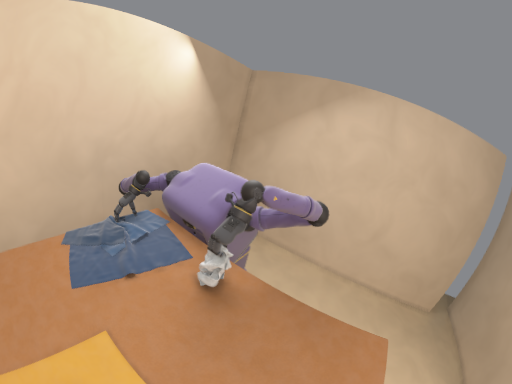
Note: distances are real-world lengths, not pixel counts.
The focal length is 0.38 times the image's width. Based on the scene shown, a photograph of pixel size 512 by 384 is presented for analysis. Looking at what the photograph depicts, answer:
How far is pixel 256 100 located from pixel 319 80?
742 mm

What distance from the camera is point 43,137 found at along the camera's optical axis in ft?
2.049

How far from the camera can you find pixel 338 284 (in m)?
1.741

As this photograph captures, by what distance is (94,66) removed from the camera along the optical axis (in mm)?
732

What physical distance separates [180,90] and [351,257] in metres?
2.252

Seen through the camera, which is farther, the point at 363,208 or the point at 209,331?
the point at 363,208

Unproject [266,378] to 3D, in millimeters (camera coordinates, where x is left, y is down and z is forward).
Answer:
(-25, 452, 321)

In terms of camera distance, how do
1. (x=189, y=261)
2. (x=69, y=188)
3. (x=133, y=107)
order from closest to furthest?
(x=189, y=261), (x=69, y=188), (x=133, y=107)

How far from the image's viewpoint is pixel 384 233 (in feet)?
5.181

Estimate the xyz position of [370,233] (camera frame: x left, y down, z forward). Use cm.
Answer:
(-111.6, 40.5, 165.6)

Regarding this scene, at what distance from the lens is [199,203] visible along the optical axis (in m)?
0.832

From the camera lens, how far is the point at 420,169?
1.314 metres

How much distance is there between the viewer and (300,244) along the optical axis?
81.63 inches

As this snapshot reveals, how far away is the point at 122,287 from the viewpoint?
45.5 centimetres

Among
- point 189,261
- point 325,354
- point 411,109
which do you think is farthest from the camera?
point 411,109

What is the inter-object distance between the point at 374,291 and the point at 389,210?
0.929m

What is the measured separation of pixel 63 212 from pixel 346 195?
235.3cm

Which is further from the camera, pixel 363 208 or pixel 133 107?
pixel 363 208

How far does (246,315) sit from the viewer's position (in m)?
0.509

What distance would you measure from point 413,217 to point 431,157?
0.581 metres

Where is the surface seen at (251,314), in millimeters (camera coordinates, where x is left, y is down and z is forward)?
(14, 373, 516)

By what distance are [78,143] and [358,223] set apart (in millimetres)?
2375

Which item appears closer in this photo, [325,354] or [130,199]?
[325,354]
